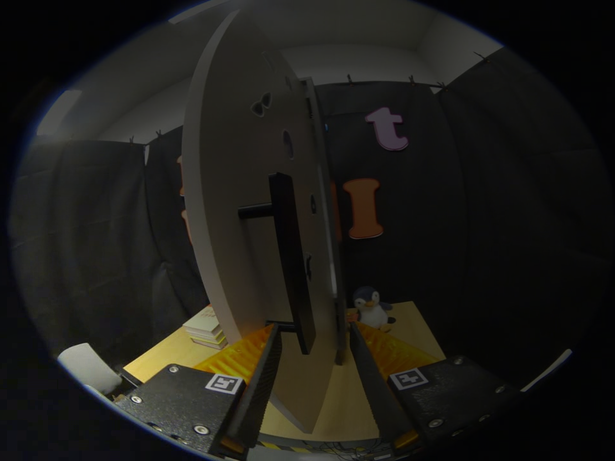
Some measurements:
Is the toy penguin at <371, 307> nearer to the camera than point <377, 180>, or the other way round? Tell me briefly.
The nearer one is the toy penguin at <371, 307>.

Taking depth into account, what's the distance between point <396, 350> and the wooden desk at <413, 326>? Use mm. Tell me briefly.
roughly 744 mm

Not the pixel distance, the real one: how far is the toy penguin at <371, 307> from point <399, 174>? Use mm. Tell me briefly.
Approximately 639 mm.

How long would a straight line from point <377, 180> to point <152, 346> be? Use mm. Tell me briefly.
About 1646 mm.

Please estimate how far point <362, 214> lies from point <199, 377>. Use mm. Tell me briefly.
roughly 877 mm

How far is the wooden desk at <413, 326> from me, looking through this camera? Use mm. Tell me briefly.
Around 647 mm.

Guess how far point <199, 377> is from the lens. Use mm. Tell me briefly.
It's 59 mm away.

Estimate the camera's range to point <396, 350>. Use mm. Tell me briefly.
It's about 90 mm away.

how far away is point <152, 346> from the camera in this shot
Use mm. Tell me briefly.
The depth is 821 mm.

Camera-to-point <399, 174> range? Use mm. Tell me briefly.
Approximately 828 mm.

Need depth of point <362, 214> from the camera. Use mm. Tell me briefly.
About 874 mm from the camera.

